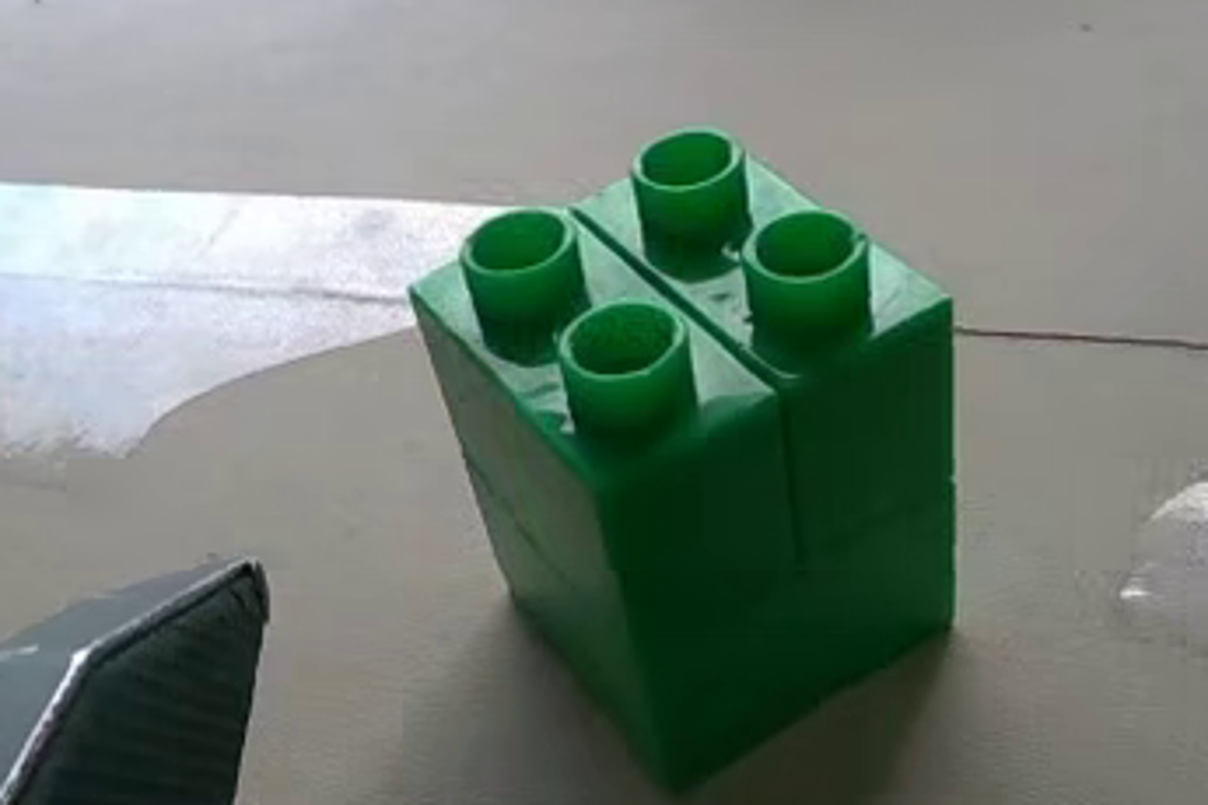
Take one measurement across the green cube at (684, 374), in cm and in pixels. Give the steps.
True size ≈ 5.3 cm
Endpoints: (580, 204), (867, 673)
Apparent size = sqrt((867 - 580)^2 + (673 - 204)^2) = 550 px
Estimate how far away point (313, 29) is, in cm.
27.3
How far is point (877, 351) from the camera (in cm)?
10.7
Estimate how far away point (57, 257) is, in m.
0.23
